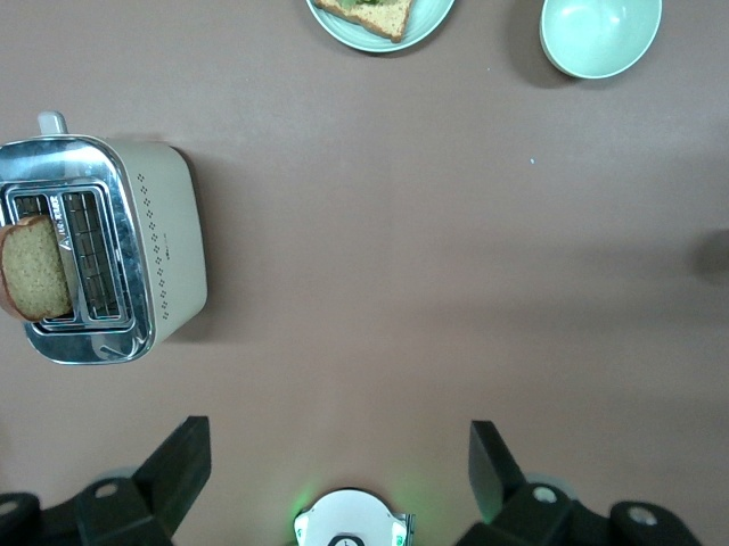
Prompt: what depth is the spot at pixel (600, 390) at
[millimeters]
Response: roughly 672 millimeters

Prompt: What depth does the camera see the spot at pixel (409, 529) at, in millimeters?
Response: roughly 744 millimeters

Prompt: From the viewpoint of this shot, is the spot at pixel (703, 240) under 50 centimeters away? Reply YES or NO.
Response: NO

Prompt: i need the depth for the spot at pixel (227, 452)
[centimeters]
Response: roughly 72.2 centimeters

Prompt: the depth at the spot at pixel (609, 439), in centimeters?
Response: roughly 69.2 centimeters

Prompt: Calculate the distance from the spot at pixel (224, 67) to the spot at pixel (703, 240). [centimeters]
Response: roughly 69.7 centimeters

